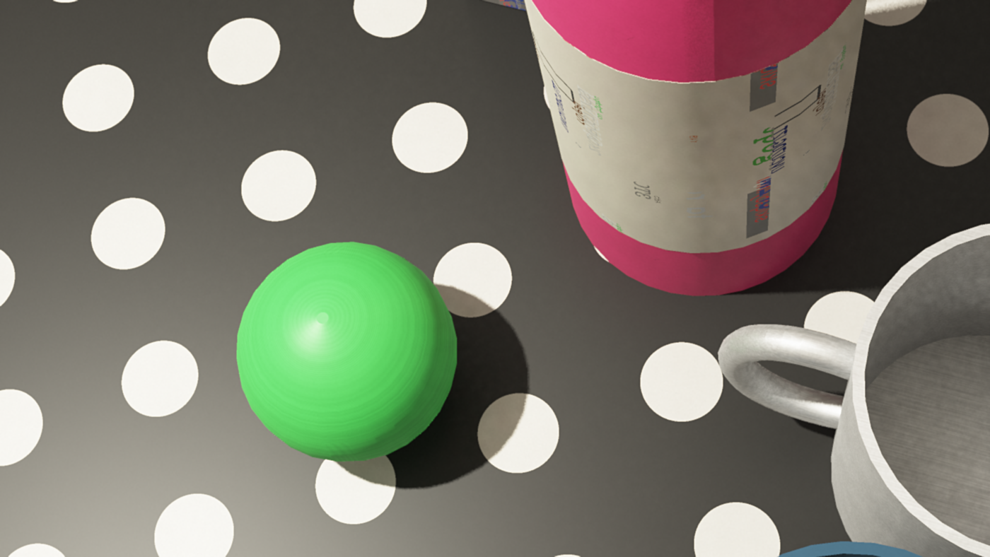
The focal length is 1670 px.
How far into the scene is the mug at (x=904, y=399), counting from the camera?
51.1 centimetres.
i need the depth for the ball at (x=346, y=352)
47.6 centimetres.
The spot at (x=871, y=432) or the spot at (x=412, y=305), which one's closer?
The spot at (x=871, y=432).
From where this photo was taken, how far away is the spot at (x=679, y=141)?
42.2 centimetres.
Where along the depth axis is the spot at (x=569, y=106), counting from the camera?
44.0 centimetres.
The spot at (x=134, y=107) farther than the spot at (x=770, y=126) by?
16.4 centimetres.
